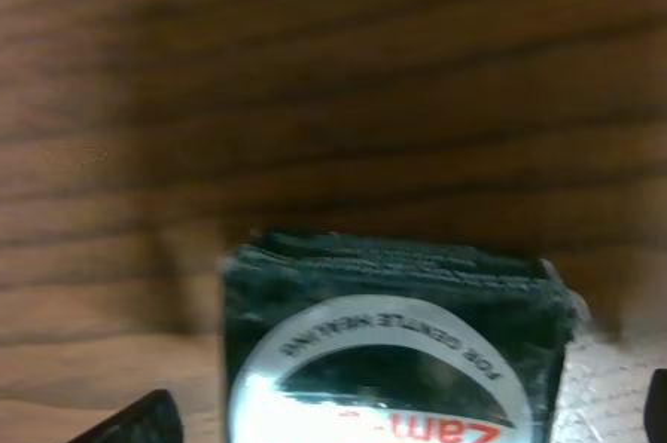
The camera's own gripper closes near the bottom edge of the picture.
In the end effector frame, the vertical misalignment between the approach axis and the packet seen at (396, 339) is 2.2 centimeters up.
From the lens, the packet seen at (396, 339) is about 8.4 centimeters away.
